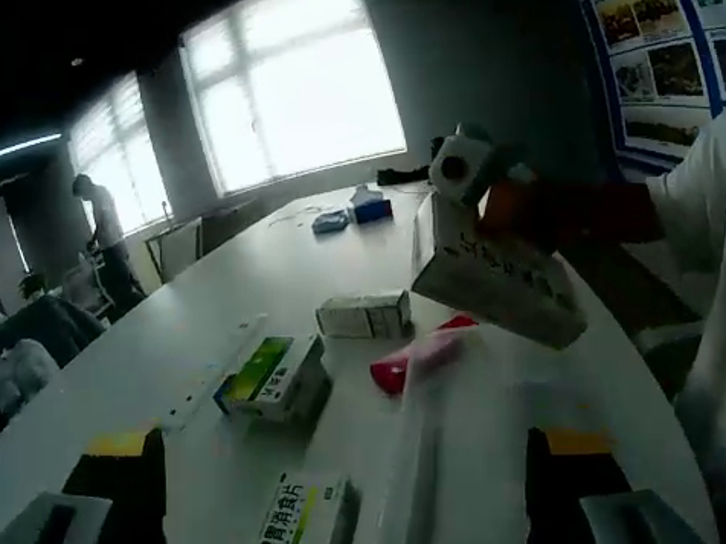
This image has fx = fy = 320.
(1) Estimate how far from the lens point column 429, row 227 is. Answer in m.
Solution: 0.17 meters.
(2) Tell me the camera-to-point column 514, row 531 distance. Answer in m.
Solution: 0.16 meters.
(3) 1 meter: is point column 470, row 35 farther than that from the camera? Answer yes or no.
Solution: Yes.
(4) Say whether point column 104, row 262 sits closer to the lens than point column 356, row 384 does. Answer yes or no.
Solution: No.
